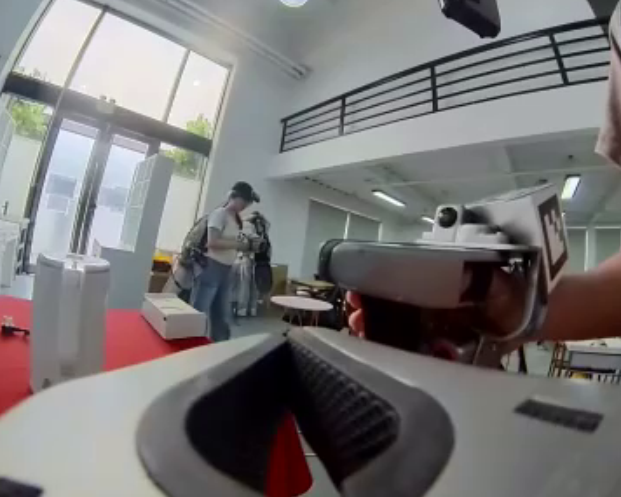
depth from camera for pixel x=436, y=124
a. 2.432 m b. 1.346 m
a.
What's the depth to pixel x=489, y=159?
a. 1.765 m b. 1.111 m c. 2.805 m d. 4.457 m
c.
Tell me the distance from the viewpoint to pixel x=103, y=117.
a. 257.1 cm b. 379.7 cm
a.
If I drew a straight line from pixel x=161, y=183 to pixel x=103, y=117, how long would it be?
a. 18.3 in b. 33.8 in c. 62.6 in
c.
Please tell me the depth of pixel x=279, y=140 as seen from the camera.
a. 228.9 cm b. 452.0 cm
b.
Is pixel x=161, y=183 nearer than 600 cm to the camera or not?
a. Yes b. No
a.
